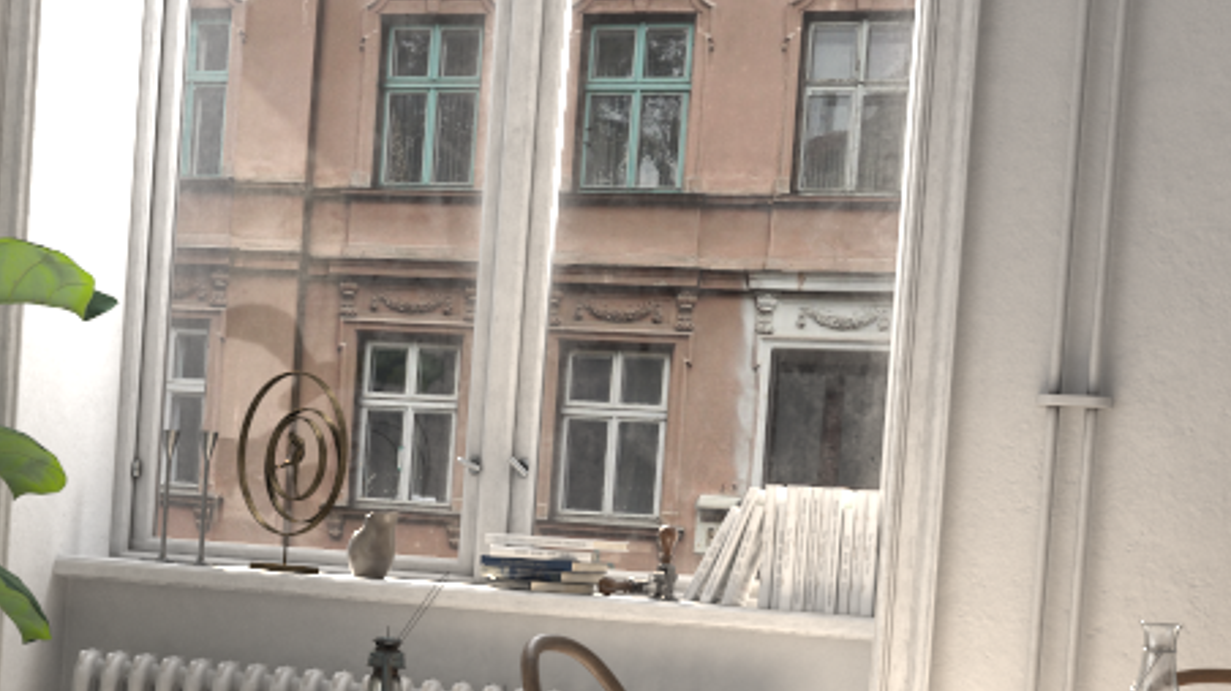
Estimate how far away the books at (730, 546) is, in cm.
482.9
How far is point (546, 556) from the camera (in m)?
4.92
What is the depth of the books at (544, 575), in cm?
495.0
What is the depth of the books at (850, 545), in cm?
476.0
